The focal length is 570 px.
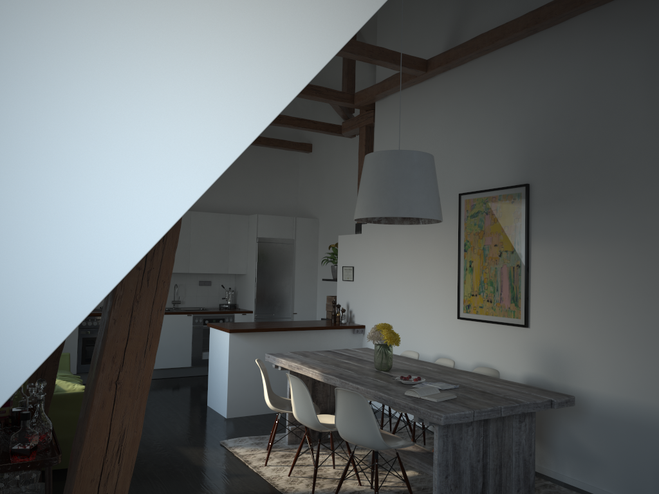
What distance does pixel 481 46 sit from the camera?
4919mm

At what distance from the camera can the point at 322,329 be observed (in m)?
6.41

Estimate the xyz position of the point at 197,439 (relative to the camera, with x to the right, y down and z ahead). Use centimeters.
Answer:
(-119, 173, 515)

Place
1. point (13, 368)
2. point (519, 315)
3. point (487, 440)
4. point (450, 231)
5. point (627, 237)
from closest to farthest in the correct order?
point (13, 368), point (487, 440), point (627, 237), point (519, 315), point (450, 231)

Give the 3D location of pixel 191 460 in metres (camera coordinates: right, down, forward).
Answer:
(-1.10, 1.71, 4.56)

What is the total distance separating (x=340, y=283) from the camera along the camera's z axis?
722cm

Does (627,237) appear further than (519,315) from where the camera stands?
No

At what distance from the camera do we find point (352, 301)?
6970 mm

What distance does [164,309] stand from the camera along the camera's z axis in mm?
1689

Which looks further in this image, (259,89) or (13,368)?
(259,89)

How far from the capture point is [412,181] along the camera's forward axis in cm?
419

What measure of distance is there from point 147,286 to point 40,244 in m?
0.64

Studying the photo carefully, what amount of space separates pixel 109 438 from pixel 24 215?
827 millimetres

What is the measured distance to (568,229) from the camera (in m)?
4.38

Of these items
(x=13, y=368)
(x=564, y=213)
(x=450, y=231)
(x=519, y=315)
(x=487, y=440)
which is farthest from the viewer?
(x=450, y=231)

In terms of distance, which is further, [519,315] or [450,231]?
[450,231]

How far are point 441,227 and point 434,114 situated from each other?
1165mm

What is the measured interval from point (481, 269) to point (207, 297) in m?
5.04

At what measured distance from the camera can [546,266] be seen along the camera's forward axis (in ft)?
14.9

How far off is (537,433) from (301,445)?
6.19ft

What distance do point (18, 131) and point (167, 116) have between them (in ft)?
0.88

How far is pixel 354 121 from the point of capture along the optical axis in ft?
23.4

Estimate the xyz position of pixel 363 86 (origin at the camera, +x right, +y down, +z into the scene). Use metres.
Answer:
(0.49, -2.29, 8.13)
